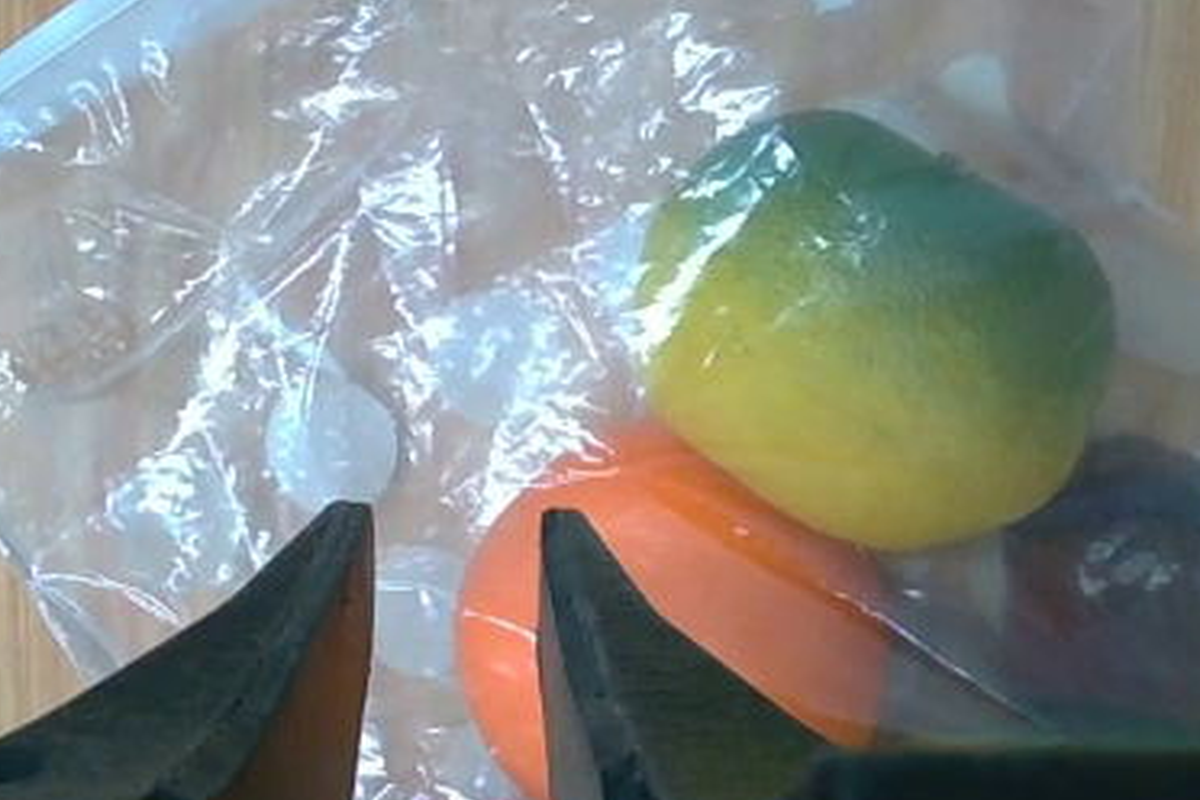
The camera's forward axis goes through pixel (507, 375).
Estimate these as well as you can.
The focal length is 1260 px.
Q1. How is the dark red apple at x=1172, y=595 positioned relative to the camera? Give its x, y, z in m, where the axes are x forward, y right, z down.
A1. (0.195, 0.104, 0.034)

